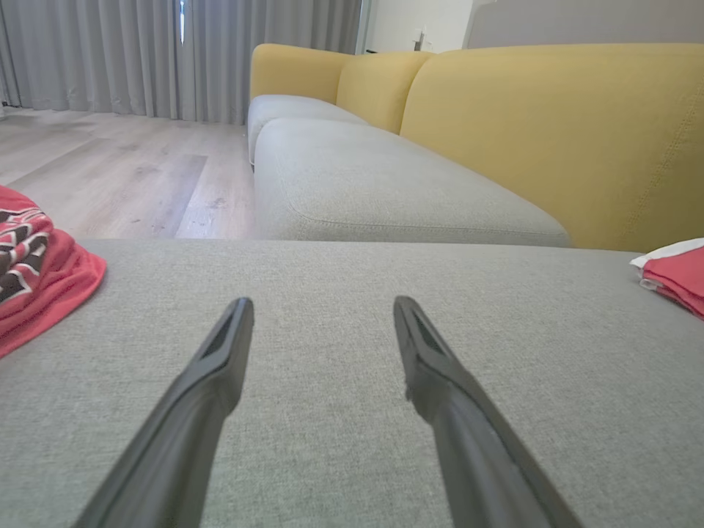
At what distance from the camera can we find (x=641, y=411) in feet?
0.688

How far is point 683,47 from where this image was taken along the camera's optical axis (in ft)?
2.077

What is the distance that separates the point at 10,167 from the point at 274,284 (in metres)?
1.984

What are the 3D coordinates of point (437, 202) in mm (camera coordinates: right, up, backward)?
(149, 108, -648)

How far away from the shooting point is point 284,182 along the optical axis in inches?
27.41

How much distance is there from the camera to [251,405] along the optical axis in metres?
0.168

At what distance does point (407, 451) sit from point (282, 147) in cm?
89.2

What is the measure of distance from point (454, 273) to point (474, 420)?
0.278m

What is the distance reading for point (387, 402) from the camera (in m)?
0.185

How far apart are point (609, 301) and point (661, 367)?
9.2cm

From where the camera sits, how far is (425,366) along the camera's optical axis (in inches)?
3.20

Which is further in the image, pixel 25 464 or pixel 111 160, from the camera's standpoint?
pixel 111 160

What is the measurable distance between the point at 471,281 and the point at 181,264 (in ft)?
0.810

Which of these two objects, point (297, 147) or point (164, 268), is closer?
point (164, 268)

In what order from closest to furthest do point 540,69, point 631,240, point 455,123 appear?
1. point 631,240
2. point 540,69
3. point 455,123

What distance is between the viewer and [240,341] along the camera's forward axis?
0.282 ft

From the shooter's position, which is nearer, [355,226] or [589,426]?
[589,426]

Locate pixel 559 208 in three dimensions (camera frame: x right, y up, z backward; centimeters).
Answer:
(43.4, 11.5, -78.6)

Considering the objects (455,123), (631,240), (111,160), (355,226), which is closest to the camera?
(355,226)

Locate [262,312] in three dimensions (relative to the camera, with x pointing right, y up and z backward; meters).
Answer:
(-0.060, -0.032, -0.236)

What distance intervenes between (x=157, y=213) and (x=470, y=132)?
3.607 ft

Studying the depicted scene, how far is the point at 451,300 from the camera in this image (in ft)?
0.936

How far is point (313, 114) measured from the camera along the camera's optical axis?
1.622 meters
